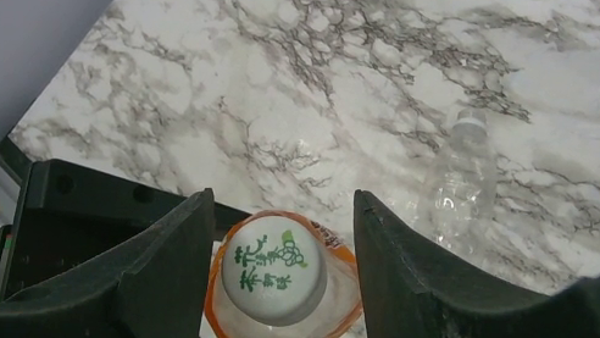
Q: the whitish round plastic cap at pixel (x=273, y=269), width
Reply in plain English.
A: About 3.0 cm across.
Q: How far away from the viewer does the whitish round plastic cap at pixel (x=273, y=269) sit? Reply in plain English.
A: 13.2 cm.
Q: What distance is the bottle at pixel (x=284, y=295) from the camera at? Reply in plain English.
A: Roughly 12.8 cm.
